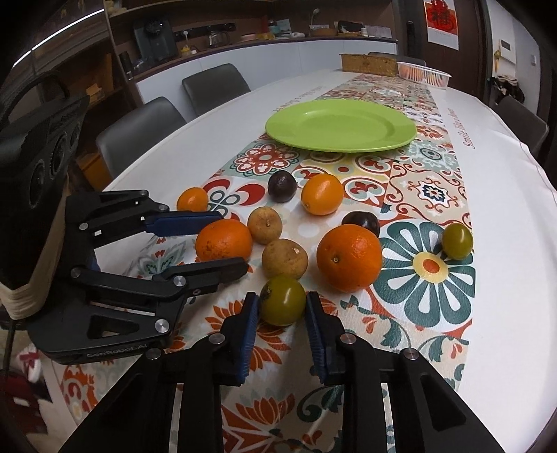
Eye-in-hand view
Relative to the camera, the point at (249,158) is deeper than the point at (213,351) by 19.6 centimeters.
Looking at the point at (253,284) and the point at (420,343), the camera sits closer to the point at (420,343).
The point at (353,67) is at a depth of 71.1 centimeters.
The 3D distance between the point at (420,343) and the point at (253,284) comes to 11.7 centimeters.
The camera depth at the point at (350,336) is 7.7 centimeters.
The camera is separated from the point at (114,219) by 11.1 centimeters.
The point at (353,67) and the point at (114,219) sit about 107.9 centimeters from each other.
Straight-line distance, the point at (213,351) to the point at (350,336): 5.3 centimeters.
